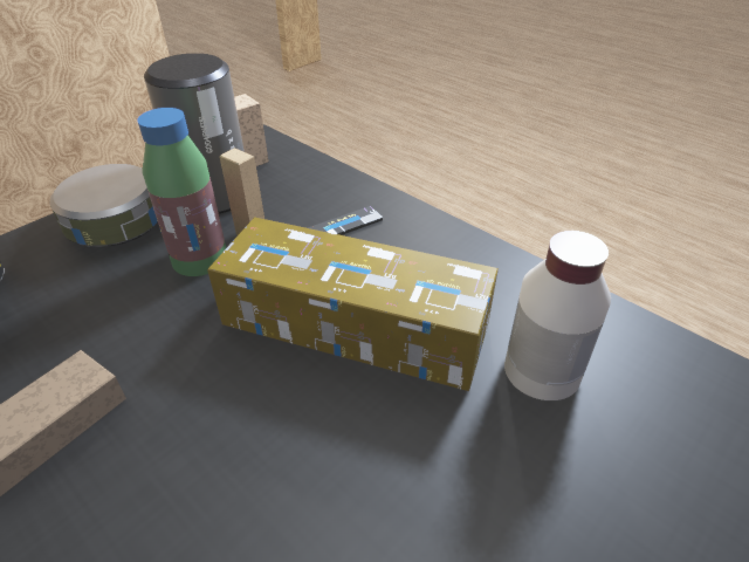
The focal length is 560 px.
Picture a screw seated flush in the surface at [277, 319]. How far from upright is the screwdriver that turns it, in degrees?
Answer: 90°
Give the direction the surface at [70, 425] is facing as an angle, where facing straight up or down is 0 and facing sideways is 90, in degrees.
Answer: 90°
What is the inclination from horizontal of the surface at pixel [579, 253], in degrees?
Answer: 0°
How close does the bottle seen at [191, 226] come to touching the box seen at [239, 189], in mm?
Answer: 16 mm
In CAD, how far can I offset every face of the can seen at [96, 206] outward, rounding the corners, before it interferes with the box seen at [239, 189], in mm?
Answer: 72 mm
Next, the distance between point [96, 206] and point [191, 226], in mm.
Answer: 101 mm
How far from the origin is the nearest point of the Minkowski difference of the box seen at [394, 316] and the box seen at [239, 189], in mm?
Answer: 35 mm
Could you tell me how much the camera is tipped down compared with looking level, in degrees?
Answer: 41°
